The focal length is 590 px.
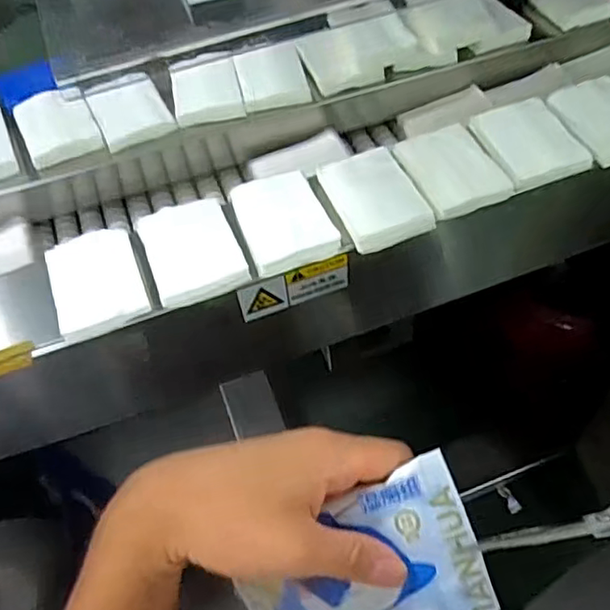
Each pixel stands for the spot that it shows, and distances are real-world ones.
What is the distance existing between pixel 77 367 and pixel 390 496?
34.94 inches

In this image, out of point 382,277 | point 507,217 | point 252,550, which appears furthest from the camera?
point 382,277

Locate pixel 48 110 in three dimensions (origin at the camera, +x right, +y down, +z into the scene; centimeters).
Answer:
(-27.2, -20.6, 62.5)

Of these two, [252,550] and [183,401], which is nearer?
[252,550]

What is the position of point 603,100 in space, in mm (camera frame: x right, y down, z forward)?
(287, -196, 565)

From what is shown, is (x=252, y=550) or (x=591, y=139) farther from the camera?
(x=591, y=139)

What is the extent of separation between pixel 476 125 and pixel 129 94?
36.4 centimetres

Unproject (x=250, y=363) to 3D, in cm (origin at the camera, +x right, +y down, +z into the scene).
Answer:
(-11.8, 12.7, 127.6)

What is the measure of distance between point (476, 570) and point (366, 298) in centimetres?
88.4

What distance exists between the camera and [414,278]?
1.098m

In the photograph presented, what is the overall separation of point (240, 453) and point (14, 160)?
46.8 cm

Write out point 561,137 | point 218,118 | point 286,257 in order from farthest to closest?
1. point 218,118
2. point 561,137
3. point 286,257

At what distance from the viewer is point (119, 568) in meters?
0.279

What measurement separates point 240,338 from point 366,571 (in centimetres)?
98.0

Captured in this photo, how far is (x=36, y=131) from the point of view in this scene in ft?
2.009

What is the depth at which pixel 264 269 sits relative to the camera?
49.7 cm

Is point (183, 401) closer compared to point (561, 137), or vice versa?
point (561, 137)

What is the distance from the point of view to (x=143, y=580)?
0.922 feet

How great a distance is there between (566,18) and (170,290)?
0.547 m

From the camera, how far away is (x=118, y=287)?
0.488 m

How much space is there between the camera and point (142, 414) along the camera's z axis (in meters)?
1.158

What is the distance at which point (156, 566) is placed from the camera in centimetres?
28.0

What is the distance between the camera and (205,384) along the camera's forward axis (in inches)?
48.41
